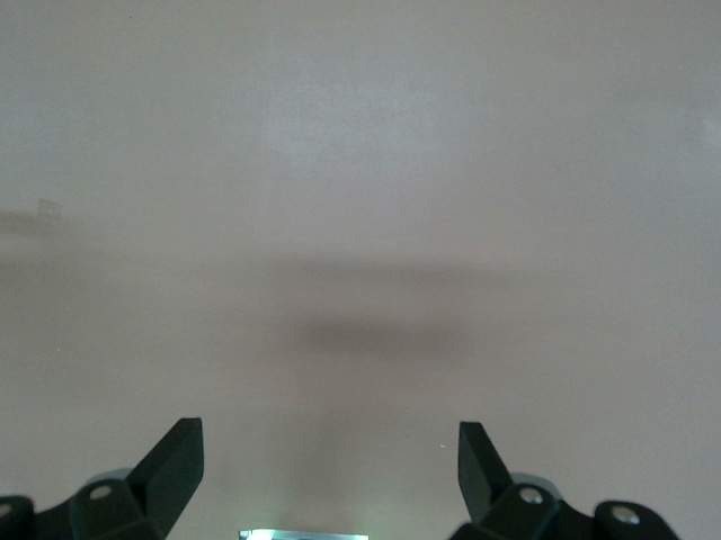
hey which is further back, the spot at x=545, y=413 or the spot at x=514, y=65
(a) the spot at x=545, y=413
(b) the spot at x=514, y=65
a

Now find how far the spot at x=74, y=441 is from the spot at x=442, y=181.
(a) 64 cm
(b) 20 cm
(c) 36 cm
a

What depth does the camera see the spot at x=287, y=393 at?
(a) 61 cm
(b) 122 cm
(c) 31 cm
a

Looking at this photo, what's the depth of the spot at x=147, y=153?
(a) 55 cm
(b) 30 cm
a

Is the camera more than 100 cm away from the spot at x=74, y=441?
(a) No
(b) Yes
a

